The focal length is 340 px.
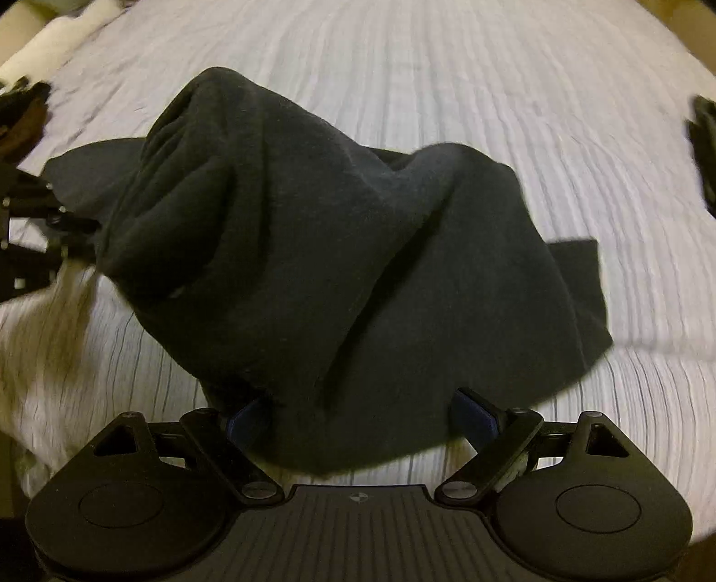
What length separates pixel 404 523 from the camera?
0.153 ft

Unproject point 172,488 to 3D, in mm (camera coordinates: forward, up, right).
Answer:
(49, -37, -35)

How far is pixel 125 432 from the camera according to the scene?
0.222 ft

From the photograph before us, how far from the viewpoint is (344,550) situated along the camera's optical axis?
40 mm

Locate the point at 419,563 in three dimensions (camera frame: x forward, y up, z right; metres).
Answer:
(0.037, -0.040, 0.010)

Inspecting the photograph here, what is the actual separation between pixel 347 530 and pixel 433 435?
0.104 m

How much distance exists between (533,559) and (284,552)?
39mm

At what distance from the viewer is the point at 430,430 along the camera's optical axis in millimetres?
139

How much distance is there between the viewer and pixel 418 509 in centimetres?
5.0

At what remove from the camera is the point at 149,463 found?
0.179 ft

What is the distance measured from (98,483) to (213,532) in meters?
0.029

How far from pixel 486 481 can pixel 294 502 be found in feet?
0.126

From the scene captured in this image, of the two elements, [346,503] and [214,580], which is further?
[346,503]

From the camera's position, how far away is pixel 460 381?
0.145 m

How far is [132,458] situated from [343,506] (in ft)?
0.155

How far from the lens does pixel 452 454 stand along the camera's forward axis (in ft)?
0.450

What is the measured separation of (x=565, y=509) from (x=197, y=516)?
0.215 feet

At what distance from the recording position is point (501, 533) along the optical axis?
41mm

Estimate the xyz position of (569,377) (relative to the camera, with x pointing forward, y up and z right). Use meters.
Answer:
(0.150, -0.044, 0.114)

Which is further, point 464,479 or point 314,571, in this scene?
point 464,479
